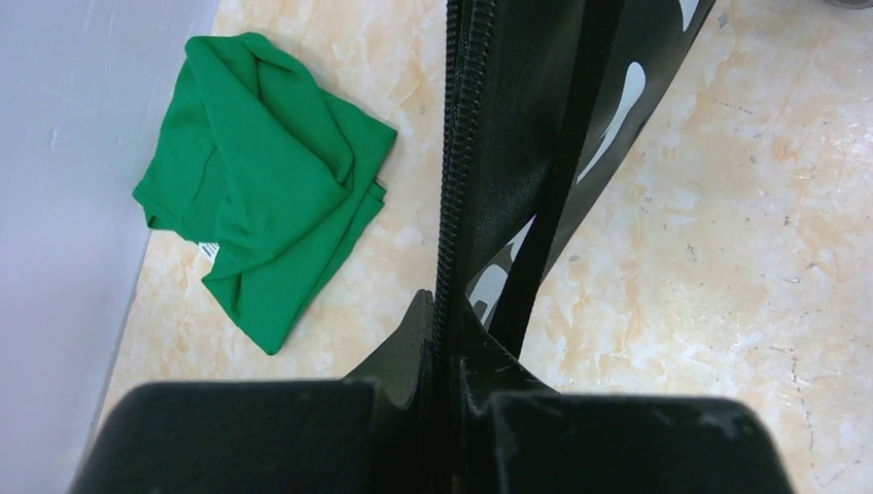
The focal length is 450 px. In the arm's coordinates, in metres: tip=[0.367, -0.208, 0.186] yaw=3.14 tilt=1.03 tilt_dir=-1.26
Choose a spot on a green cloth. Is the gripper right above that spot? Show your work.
Green cloth: at (258, 185)
Spot straight below the gripper: (555, 294)
Error right in the image ~ -0.220 m
Error up in the image ~ 0.086 m
Image right, in the arm's axes = (cos(yaw), sin(yaw)) = (cos(3.14), sin(3.14)) = (-1.000, 0.002)
Image up, in the arm's axes = (-sin(yaw), cos(yaw)) = (-0.002, -1.000)
Move = error right * image right + error up * image up = -0.220 * (-1.000, 0.002) + 0.086 * (-0.002, -1.000) = (0.220, -0.086) m
Target = tip + move = (0.367, -0.208) + (0.220, -0.086) = (0.587, -0.294) m
Distance to move = sqrt(0.220**2 + (-0.086)**2) = 0.236 m
Lined up (within 0.02 m)? 0.236 >= 0.02, so no
